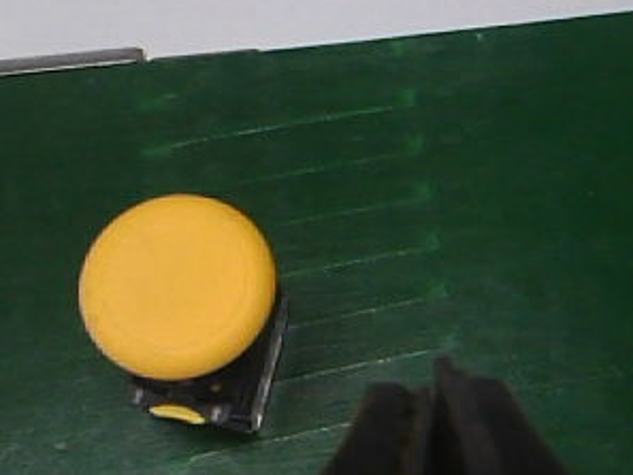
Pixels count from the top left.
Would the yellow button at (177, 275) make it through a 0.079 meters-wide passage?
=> Yes.
